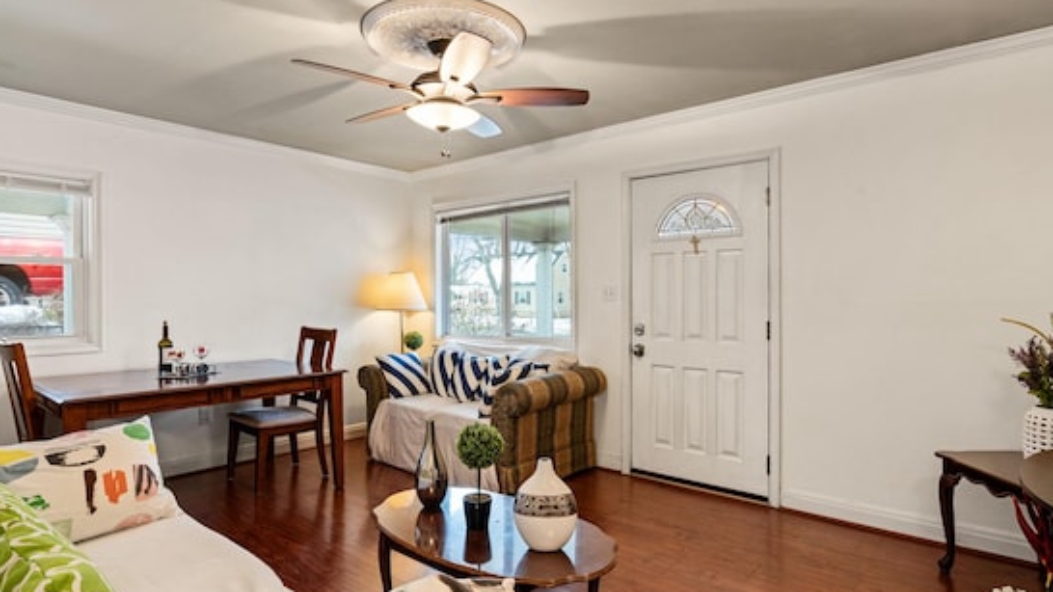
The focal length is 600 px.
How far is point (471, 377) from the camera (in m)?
4.36
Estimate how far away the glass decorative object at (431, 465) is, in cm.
222.7
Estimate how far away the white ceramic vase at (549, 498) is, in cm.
192.2
